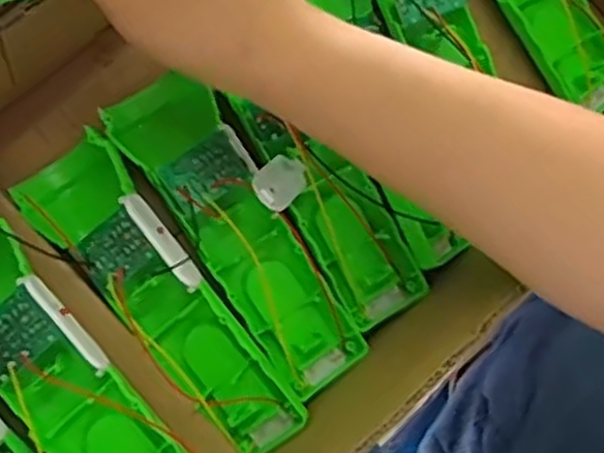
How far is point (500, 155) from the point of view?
0.940 ft

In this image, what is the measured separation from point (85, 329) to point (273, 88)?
0.436 feet

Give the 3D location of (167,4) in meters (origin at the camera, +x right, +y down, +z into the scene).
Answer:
(-0.046, -0.075, 0.263)

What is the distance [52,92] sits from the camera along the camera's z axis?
36.6 centimetres

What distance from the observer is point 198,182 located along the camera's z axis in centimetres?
35.5

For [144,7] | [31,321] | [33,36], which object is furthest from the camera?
[33,36]

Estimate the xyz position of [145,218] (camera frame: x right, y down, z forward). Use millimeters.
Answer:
(-67, -4, 340)

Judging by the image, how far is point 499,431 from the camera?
2.133ft

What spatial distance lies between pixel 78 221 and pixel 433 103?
0.17 metres

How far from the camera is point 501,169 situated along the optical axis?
28.8 centimetres

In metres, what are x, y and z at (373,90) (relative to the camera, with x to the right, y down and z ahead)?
(0.026, -0.049, 0.281)

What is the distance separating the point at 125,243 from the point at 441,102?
15.0 centimetres

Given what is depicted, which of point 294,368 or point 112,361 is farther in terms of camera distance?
point 294,368

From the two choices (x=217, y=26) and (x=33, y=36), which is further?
(x=33, y=36)

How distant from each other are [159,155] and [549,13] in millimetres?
218

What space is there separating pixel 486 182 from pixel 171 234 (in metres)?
0.14

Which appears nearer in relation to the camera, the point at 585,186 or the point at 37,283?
the point at 585,186

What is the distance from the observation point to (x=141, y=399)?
0.33m

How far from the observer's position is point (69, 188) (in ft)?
1.17

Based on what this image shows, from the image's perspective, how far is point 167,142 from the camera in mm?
368

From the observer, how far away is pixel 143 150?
0.36 m

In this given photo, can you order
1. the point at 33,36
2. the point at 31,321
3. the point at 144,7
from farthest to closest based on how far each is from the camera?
the point at 33,36 > the point at 31,321 > the point at 144,7

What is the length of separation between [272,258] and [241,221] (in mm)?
23
